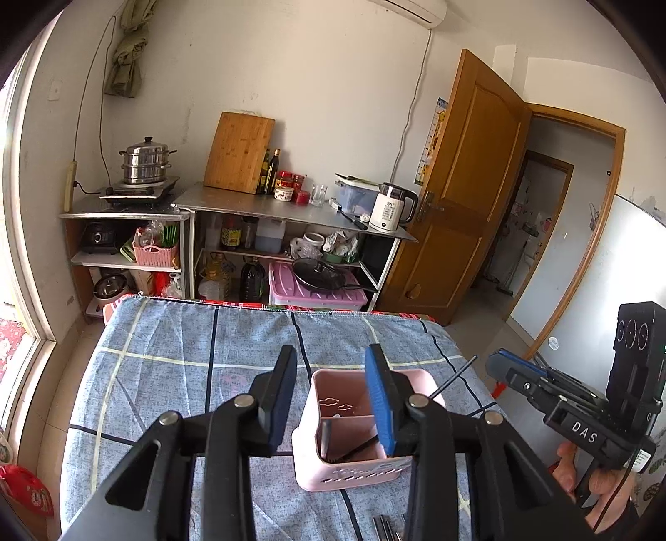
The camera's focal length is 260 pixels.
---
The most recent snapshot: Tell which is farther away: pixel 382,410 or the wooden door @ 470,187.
wooden door @ 470,187
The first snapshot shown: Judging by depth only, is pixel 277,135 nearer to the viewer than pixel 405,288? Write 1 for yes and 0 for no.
1
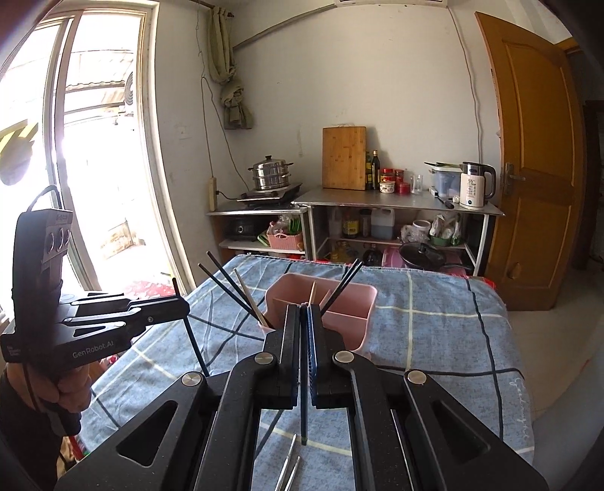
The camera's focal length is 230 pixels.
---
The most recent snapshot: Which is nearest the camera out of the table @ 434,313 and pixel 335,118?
table @ 434,313
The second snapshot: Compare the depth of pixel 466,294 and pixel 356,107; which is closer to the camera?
pixel 466,294
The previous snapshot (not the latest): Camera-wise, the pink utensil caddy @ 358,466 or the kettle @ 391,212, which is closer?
pink utensil caddy
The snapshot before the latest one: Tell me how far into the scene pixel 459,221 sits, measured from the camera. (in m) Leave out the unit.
1.45
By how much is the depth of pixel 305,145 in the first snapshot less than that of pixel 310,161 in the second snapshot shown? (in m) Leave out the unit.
0.30
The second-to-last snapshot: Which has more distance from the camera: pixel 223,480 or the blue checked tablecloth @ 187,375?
blue checked tablecloth @ 187,375
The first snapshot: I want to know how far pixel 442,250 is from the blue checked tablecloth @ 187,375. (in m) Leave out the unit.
1.58
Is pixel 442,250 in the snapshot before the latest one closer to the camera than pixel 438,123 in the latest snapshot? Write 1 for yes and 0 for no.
0
